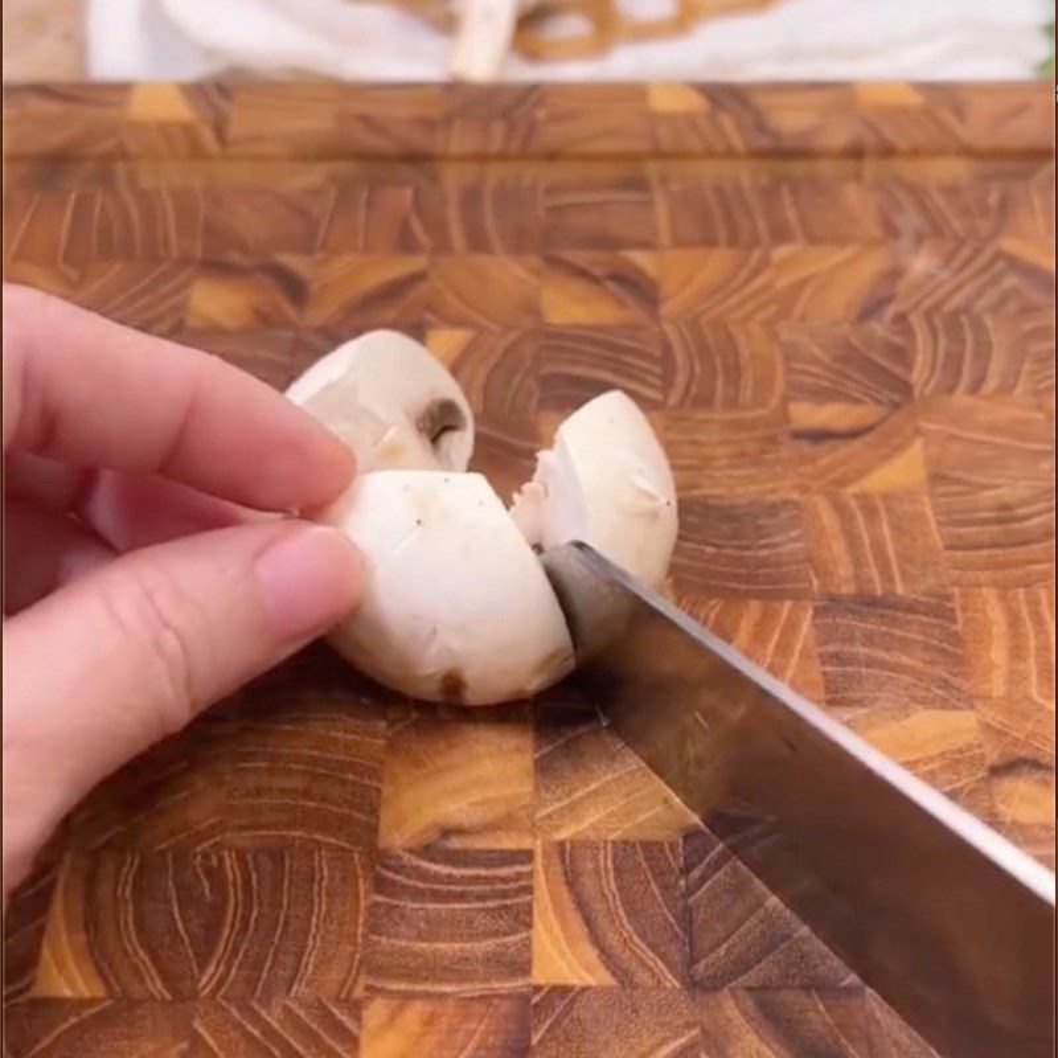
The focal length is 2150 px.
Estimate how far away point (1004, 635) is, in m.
0.291
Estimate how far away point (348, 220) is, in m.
0.348
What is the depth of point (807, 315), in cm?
33.4
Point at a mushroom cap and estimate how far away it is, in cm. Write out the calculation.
Position in the image: (448, 590)
Edge pixels: (364, 476), (525, 696)
Apparent span = √((525 − 364)² + (696 − 476)²) = 273 px
Physical span ≈ 3.4 cm
Distance from the camera = focal length × physical span ÷ apparent span = 2150 × 3.4 ÷ 273 = 26.8 cm
